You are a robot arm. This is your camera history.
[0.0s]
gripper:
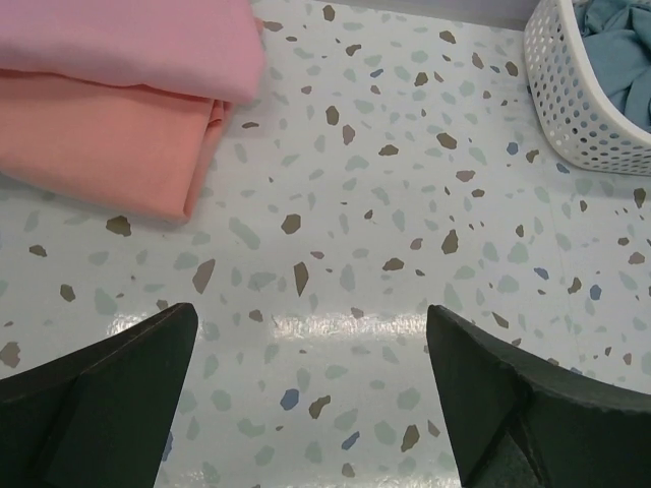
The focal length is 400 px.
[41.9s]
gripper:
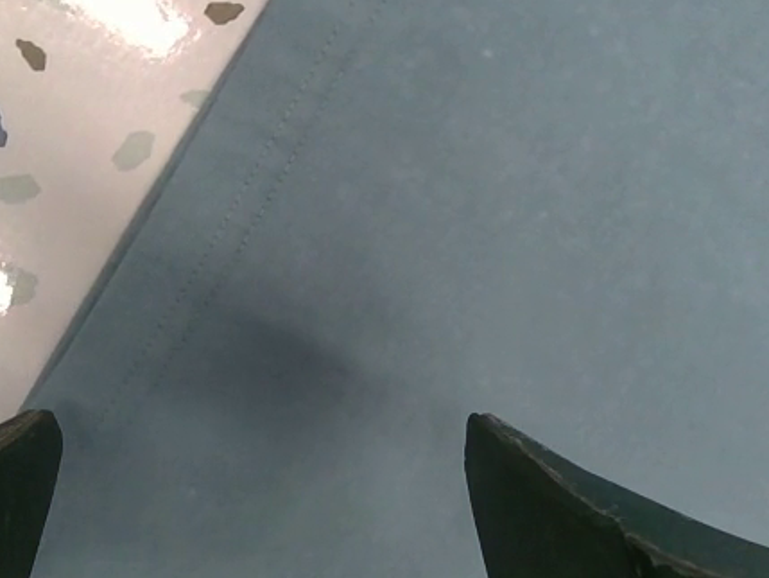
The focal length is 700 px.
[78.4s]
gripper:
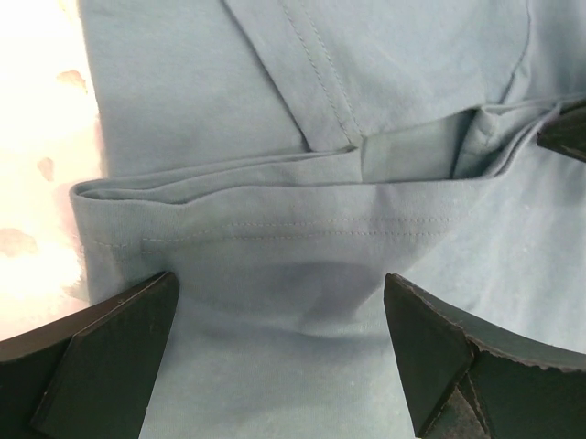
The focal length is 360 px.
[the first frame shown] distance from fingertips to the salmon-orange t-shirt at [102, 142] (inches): 8.2
